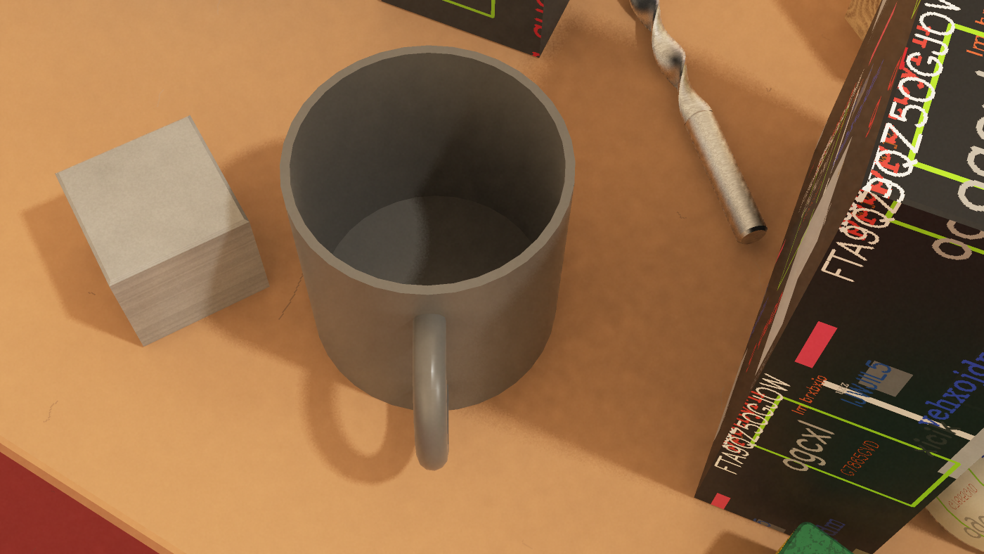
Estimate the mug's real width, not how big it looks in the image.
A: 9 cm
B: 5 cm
A
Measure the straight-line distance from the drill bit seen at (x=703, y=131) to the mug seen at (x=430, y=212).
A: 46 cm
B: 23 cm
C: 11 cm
C
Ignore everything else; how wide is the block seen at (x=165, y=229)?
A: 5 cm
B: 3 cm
A
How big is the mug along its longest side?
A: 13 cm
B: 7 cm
A
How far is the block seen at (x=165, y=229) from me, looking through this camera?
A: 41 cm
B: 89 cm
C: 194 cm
A
